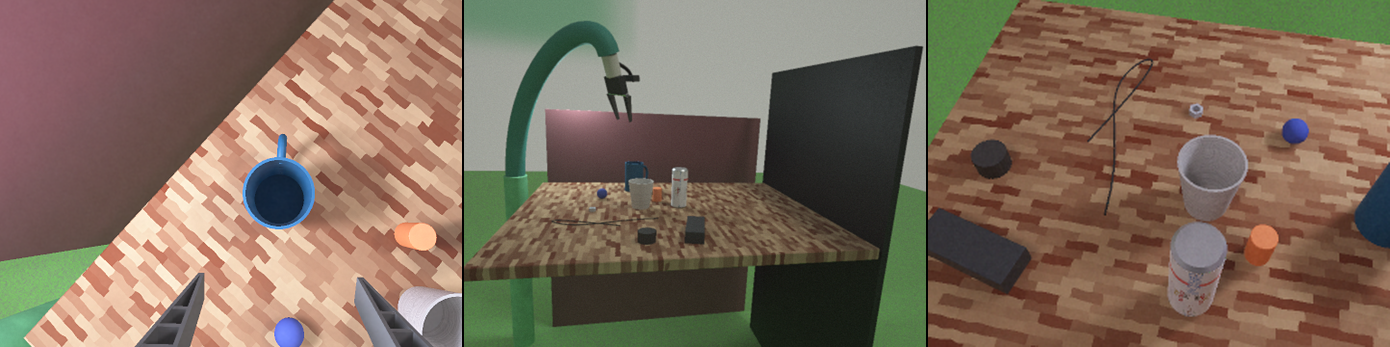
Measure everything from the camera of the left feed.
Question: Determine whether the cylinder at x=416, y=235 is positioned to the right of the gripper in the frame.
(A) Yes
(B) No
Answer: (A)

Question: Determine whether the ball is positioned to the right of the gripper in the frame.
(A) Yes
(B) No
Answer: (A)

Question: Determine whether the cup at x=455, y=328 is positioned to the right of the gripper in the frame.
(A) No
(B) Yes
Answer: (B)

